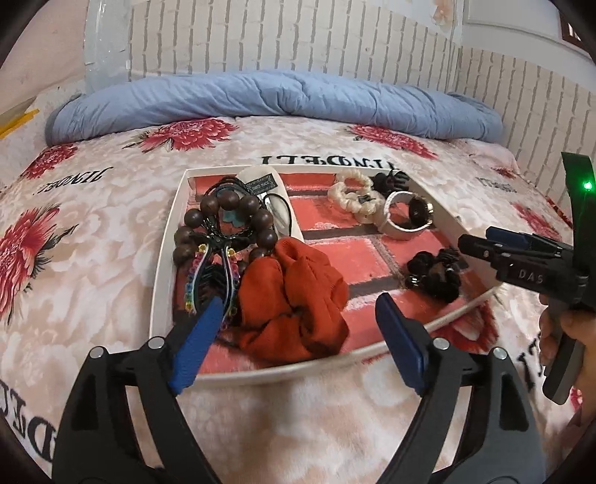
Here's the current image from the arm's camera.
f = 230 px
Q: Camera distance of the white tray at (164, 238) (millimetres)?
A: Close to 164 mm.
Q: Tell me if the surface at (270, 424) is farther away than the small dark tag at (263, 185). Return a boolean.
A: False
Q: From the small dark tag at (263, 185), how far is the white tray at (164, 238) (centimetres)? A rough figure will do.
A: It comes to 11 cm.
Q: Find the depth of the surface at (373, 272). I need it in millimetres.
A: Roughly 210 mm from the viewpoint.
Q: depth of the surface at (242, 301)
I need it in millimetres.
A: About 131 mm from the camera.
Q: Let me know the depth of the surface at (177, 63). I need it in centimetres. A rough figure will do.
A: Looks like 73 cm.
